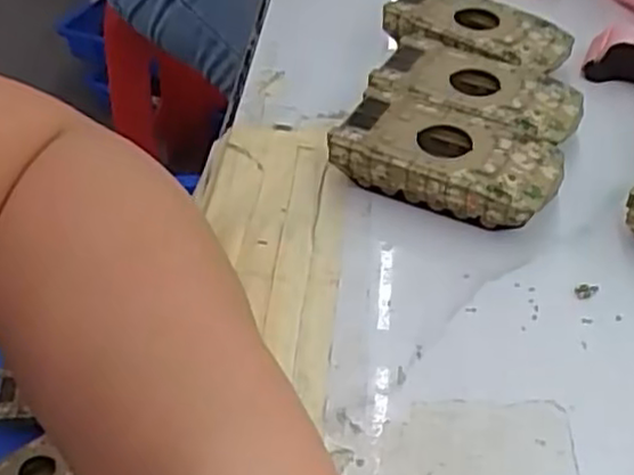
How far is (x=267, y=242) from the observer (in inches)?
12.39

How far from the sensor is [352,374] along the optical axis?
0.892 ft

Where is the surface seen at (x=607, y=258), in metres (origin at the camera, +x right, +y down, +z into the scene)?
(0.122, 0.008, 0.309)

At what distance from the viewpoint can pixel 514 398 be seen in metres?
0.26

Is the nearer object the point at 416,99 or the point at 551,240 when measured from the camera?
the point at 551,240

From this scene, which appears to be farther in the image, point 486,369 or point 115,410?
point 486,369

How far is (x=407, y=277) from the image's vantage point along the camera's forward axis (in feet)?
1.01

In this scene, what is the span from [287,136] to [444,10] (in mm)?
118

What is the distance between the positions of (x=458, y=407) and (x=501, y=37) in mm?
215

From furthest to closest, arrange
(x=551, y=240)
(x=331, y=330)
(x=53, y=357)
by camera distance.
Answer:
(x=551, y=240) > (x=331, y=330) > (x=53, y=357)

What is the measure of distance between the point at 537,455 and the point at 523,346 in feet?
0.15

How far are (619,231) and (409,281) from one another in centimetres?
9.6

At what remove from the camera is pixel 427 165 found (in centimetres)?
31.9

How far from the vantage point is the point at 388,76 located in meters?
0.37

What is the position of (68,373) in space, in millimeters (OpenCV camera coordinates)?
(-66, 37, 211)

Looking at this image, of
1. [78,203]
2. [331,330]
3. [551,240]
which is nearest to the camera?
[78,203]

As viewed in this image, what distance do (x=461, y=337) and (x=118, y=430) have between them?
0.15m

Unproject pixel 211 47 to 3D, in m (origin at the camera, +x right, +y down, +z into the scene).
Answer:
(-0.124, -0.227, 0.953)

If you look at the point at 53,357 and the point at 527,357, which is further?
the point at 527,357

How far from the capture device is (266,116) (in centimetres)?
39.2

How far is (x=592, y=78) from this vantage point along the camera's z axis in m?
0.41

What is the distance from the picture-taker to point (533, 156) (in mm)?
326
